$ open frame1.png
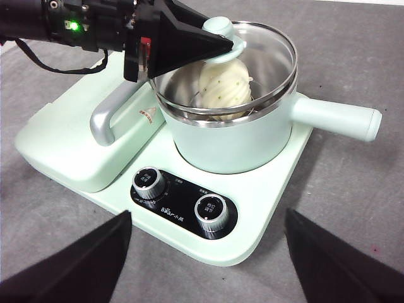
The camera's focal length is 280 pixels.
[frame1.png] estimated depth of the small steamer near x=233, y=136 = 28 cm
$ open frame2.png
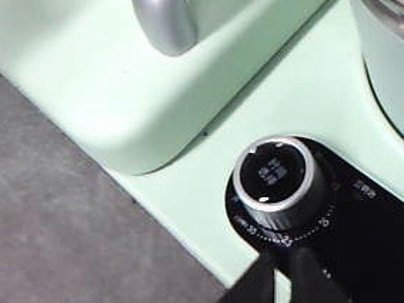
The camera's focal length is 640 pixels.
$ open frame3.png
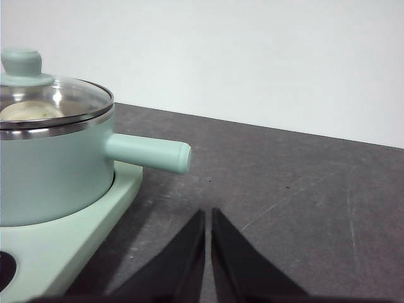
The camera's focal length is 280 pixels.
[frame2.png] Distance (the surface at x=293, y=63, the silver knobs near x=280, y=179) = 7 cm
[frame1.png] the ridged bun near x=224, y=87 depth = 32 cm
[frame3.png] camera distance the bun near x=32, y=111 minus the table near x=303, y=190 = -19 cm
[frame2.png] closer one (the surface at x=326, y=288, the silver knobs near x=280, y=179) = The surface at x=326, y=288
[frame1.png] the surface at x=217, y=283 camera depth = 31 cm
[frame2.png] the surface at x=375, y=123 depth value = 27 cm
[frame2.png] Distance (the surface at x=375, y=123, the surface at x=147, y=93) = 10 cm
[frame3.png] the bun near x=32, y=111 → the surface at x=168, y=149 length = 14 cm
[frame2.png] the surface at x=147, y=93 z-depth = 27 cm
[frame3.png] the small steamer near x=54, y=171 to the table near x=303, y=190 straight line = 37 cm
